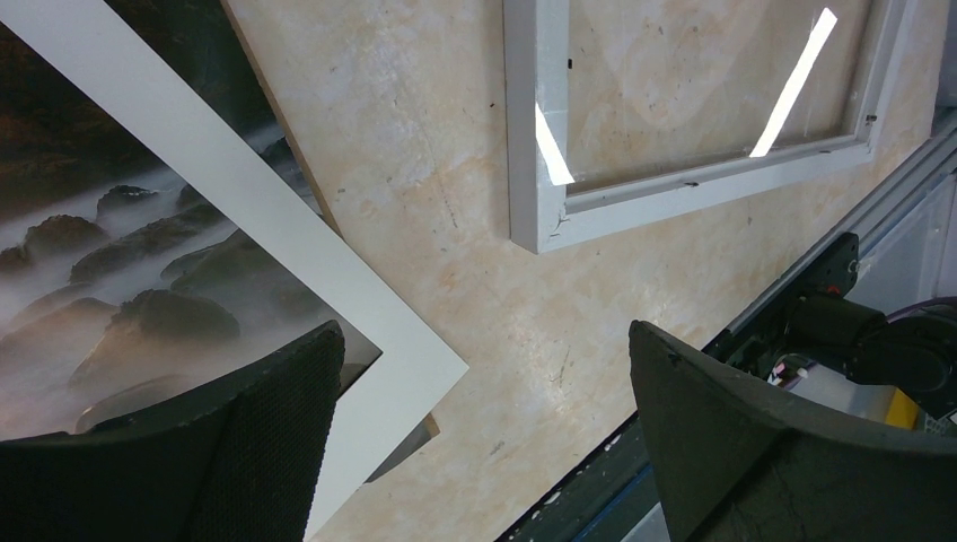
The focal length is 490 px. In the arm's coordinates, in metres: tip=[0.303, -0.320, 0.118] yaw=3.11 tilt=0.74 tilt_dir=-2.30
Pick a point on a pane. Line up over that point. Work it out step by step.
Pane: pixel (679, 72)
Spot straight below the gripper: (378, 252)
Error right in the image ≈ 0.191 m
Error up in the image ≈ 0.087 m
Image right, in the arm's axes = (cos(yaw), sin(yaw)) = (cos(3.11), sin(3.11)) = (-1.000, 0.032)
Image up, in the arm's axes = (-sin(yaw), cos(yaw)) = (-0.032, -1.000)
Move = error right * image right + error up * image up = 0.191 * (-1.000, 0.032) + 0.087 * (-0.032, -1.000) = (-0.194, -0.081) m
Target = tip + move = (0.303, -0.320) + (-0.194, -0.081) = (0.109, -0.401) m
Distance to move = sqrt((-0.194)^2 + (-0.081)^2) = 0.210 m
Lined up to begin with (within 0.02 m)? 0.210 >= 0.02, so no
